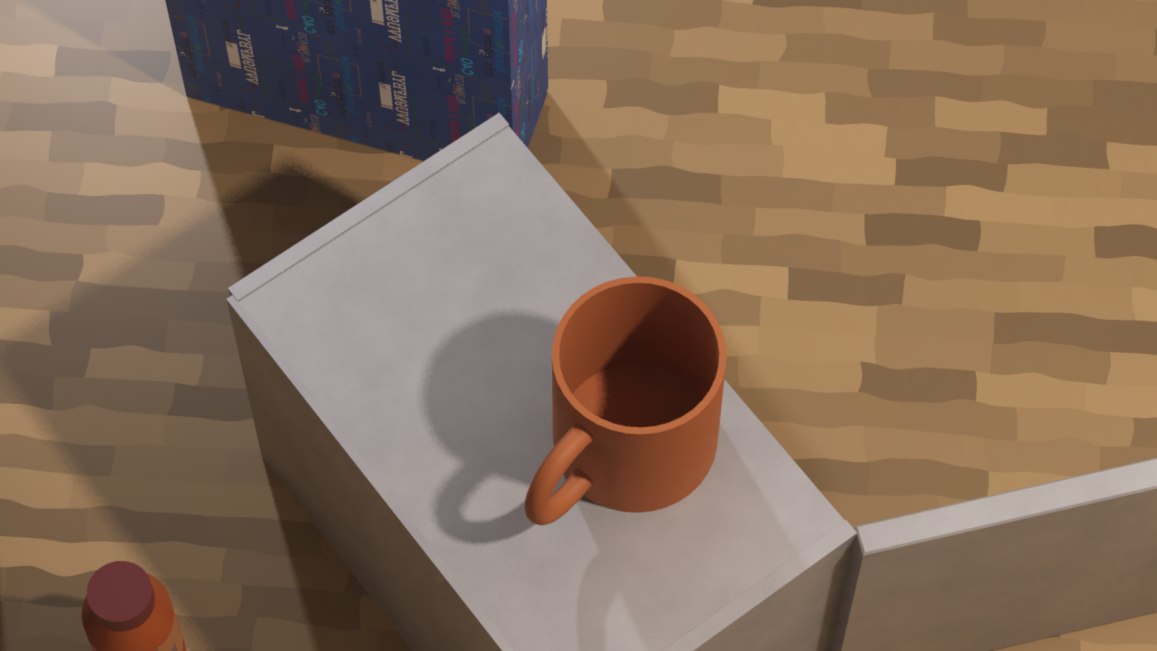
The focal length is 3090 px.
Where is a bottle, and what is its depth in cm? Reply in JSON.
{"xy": [129, 611], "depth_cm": 141.7}
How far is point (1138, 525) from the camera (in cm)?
138.8
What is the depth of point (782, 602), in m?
1.348
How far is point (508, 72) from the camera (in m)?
1.509
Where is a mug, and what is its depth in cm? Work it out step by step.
Pixel: (631, 381)
Endpoints: (552, 393), (719, 423)
Size in pixels = √((719 − 552)² + (423 − 393)²) = 170 px
Real size ≈ 7.3 cm
Depth = focal length × real size ÷ size in pixels = 3090 × 7.3 ÷ 170 = 132.7 cm
